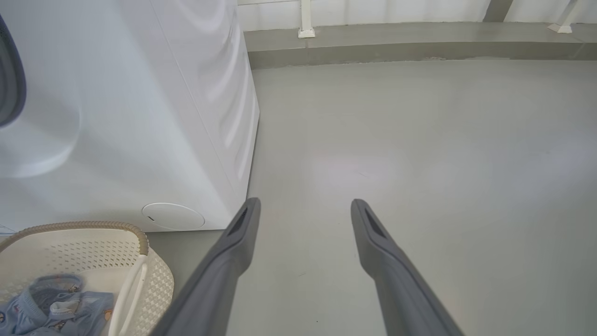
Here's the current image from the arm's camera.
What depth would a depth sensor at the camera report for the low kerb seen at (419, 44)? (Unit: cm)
85 cm

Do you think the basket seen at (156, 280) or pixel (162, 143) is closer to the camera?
pixel (162, 143)

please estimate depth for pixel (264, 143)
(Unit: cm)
63 cm

